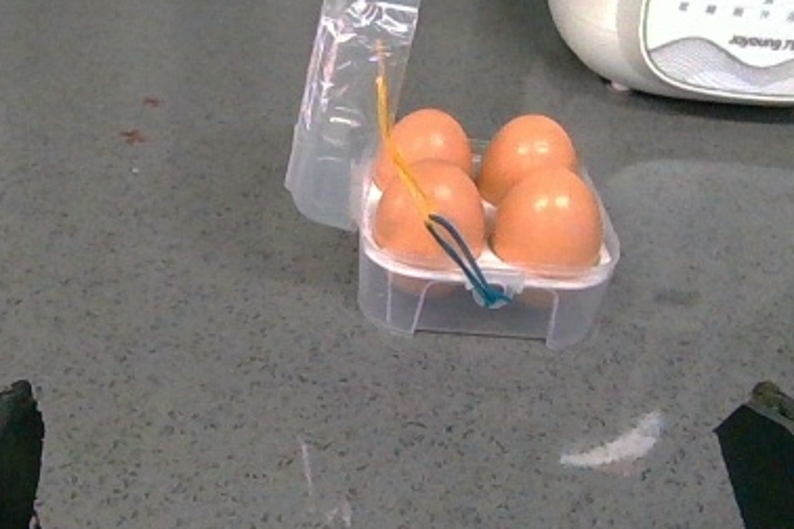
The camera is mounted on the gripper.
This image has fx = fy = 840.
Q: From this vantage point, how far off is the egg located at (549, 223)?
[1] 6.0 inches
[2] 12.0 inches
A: 2
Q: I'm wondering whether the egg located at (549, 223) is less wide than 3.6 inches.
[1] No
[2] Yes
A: 2
